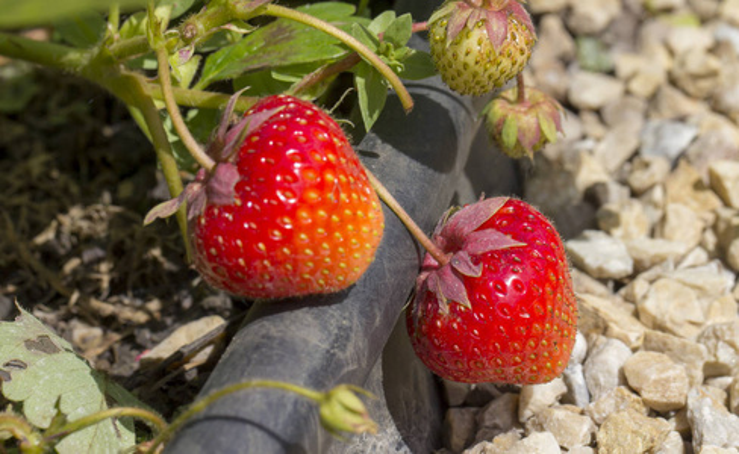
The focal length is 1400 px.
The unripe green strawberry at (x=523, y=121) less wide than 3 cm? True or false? true
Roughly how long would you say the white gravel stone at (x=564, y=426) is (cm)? The true length of the white gravel stone at (x=564, y=426), not its pixel size, is 1.3 cm.
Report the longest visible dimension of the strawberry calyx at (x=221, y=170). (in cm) The length of the strawberry calyx at (x=221, y=170) is about 2.8 cm.
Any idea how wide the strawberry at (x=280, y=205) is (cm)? In reality, the strawberry at (x=280, y=205) is 3.2 cm wide.
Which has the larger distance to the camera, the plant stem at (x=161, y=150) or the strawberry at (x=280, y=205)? When the plant stem at (x=161, y=150) and the strawberry at (x=280, y=205) are compared by camera distance, the farther is the plant stem.
